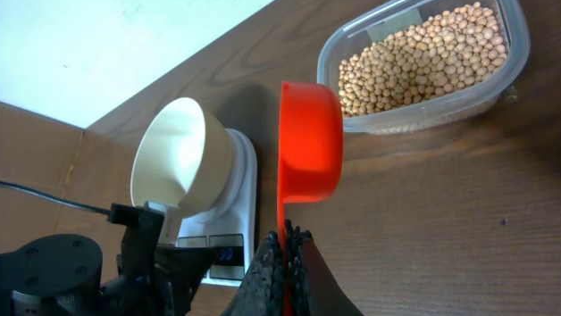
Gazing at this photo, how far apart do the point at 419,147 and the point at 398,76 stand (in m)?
0.073

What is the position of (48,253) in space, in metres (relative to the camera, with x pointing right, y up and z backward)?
(-0.171, -0.071, -0.211)

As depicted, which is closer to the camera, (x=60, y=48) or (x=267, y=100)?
(x=267, y=100)

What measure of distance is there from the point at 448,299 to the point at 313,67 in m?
0.306

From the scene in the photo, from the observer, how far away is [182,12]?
1.749 ft

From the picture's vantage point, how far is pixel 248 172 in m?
0.383

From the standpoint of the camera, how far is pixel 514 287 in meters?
0.208

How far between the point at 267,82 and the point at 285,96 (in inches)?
14.15

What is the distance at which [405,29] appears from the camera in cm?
27.3

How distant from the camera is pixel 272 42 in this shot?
47.2cm

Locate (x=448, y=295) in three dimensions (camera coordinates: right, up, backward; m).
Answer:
(0.134, -0.110, -0.231)

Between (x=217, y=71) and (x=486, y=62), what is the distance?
0.448 metres

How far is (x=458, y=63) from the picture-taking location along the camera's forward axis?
0.223m

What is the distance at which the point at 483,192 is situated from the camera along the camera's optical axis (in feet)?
0.776

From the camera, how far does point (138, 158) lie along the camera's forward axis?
0.424 meters

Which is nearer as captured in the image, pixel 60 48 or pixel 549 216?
pixel 549 216

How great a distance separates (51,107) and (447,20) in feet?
3.419

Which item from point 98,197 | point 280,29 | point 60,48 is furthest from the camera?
point 98,197

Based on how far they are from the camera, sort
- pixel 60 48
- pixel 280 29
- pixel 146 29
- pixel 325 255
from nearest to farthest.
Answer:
pixel 325 255, pixel 280 29, pixel 146 29, pixel 60 48

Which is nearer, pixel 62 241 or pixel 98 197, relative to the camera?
pixel 62 241

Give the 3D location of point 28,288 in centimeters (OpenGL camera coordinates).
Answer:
(-16.4, -8.5, -18.6)

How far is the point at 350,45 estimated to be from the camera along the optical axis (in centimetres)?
29.6
